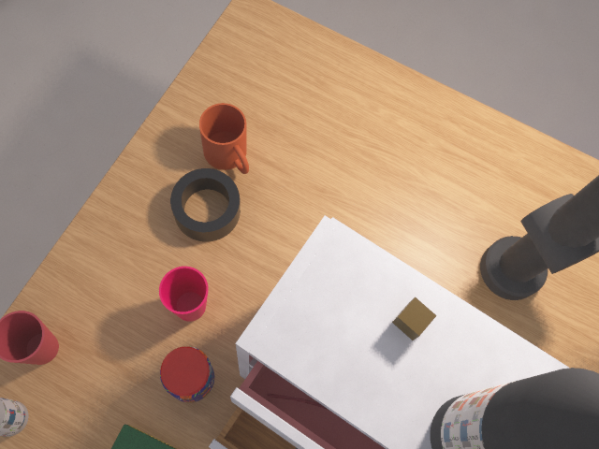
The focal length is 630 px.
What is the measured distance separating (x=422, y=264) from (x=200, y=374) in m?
0.409

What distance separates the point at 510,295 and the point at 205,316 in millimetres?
484

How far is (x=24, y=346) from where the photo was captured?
0.939 metres

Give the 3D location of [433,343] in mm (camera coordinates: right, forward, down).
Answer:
(146, 687, 130)

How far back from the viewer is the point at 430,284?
0.710m

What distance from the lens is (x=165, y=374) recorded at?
85.4cm

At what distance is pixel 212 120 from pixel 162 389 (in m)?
0.439

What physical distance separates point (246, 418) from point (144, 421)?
15.2 centimetres

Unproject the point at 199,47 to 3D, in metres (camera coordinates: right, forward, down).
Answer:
(-0.183, 1.153, -0.326)

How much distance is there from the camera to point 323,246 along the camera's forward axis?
71.6 cm

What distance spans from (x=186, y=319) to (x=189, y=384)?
12.6 centimetres

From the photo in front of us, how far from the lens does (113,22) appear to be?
207.3cm

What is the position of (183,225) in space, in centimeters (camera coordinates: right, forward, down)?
(-18.2, 98.4, 0.2)

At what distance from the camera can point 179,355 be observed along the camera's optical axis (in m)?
0.864

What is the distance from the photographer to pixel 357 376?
2.196ft

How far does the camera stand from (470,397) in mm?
587

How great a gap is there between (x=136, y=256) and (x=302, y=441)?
18.66 inches

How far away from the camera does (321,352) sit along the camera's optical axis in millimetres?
675
